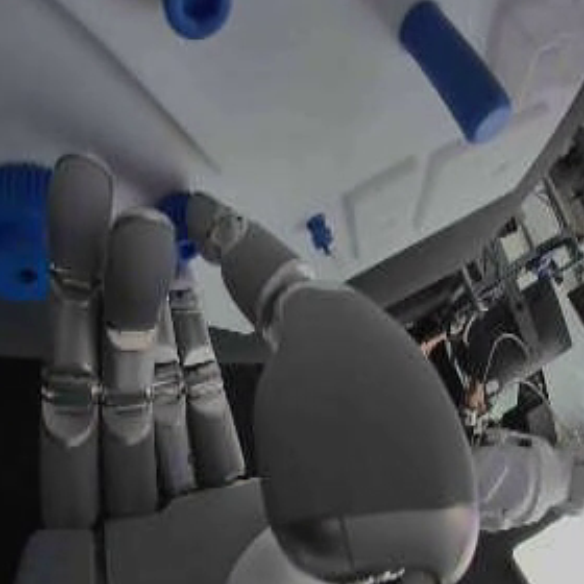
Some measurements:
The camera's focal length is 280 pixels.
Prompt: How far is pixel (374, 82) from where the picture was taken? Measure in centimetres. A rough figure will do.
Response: 10 cm.

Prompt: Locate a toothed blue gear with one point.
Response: (3, 228)

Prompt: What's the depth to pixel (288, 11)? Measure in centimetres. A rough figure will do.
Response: 7 cm.

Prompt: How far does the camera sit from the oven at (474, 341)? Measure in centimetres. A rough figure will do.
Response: I can't see the oven here.

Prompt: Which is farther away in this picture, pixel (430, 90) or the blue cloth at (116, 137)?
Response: I don't see a blue cloth.

